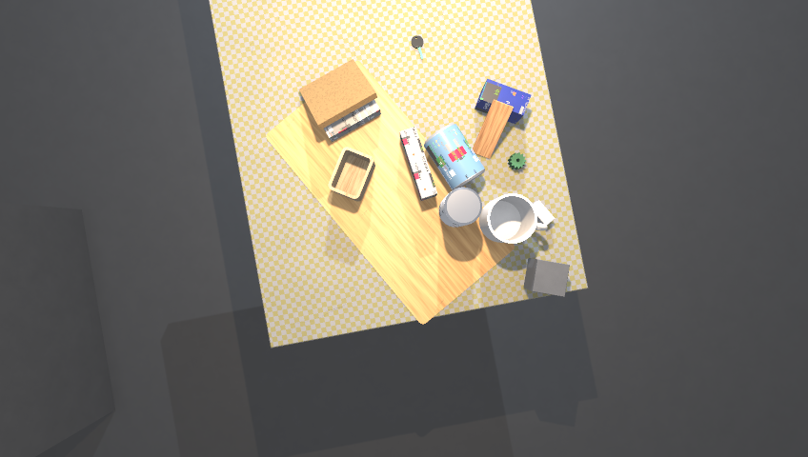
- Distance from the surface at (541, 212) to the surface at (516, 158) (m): 0.117m
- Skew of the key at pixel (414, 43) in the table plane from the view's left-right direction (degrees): 65 degrees
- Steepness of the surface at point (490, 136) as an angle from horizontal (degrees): 36 degrees
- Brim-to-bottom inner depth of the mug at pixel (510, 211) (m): 0.087m
